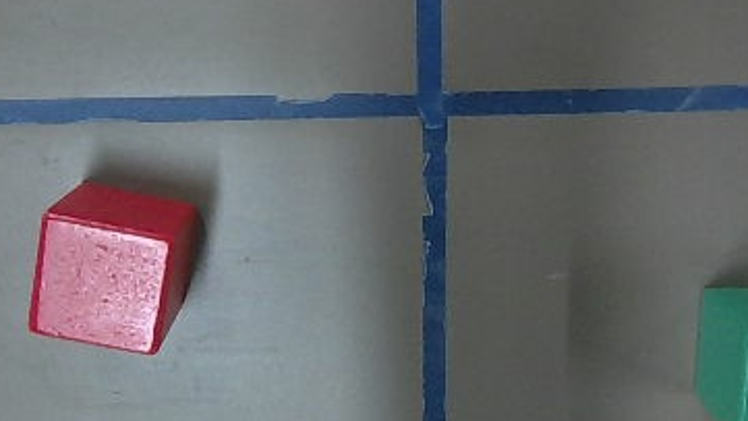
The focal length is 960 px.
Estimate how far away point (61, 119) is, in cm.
39.3
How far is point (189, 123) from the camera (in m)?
0.393
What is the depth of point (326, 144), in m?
0.394
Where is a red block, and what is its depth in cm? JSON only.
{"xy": [117, 251], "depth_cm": 35.1}
